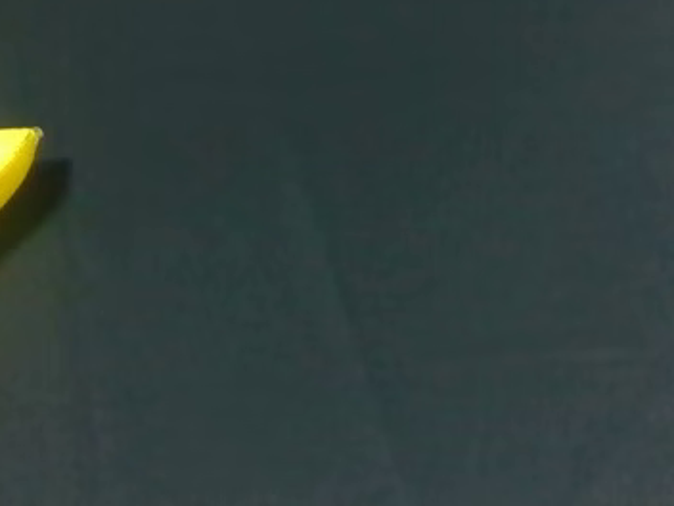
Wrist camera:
Tell which is farther away: point (343,380) or point (621,152).
A. point (621,152)
B. point (343,380)
-> A
Depth of point (106,340) from the viewer?
A. 35.9 inches
B. 17.2 inches
C. 8.3 inches
-> B
Is point (87,198) at less than 38 inches from the camera?
A. Yes
B. No
-> A
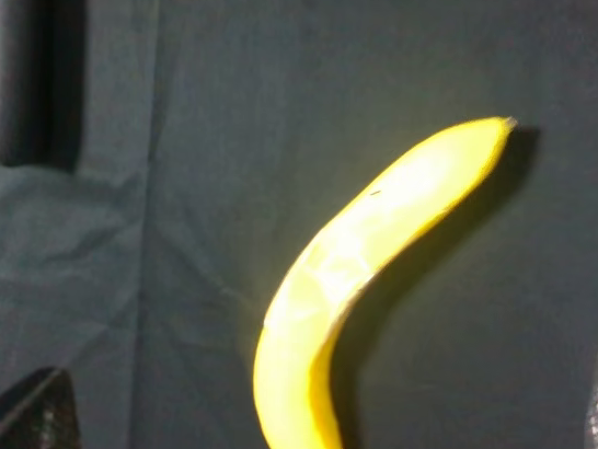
Tell which is farther away: point (87,192) or the banana at (369,274).
A. the banana at (369,274)
B. point (87,192)
-> B
Depth of point (61,123) from the viewer?
A. 15.0 inches
B. 24.6 inches
C. 66.4 inches
D. 40.5 inches
-> A
Is point (414,186) at less than 21 inches from the camera?
A. No
B. Yes
-> B
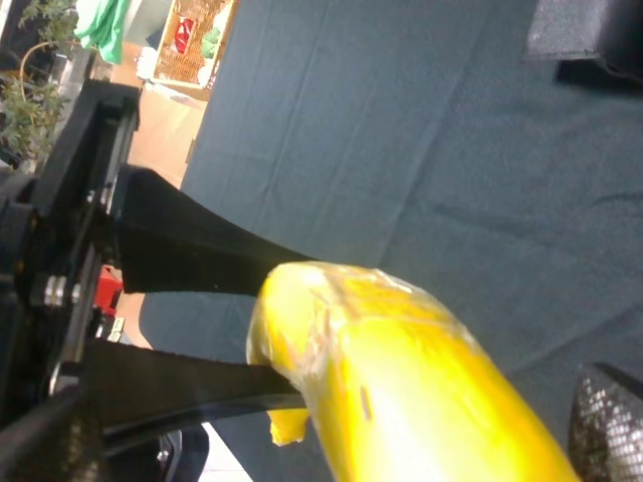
Tell which is farther away: point (233,123) or point (566,134).
A. point (566,134)
B. point (233,123)
-> B
Depth of the black pouch at (588,34) from the viewer?
A. 42.6 inches
B. 11.2 inches
C. 5.7 inches
D. 21.8 inches
-> B
Is point (273,54) at less than 40 inches from the camera?
A. Yes
B. No
-> A
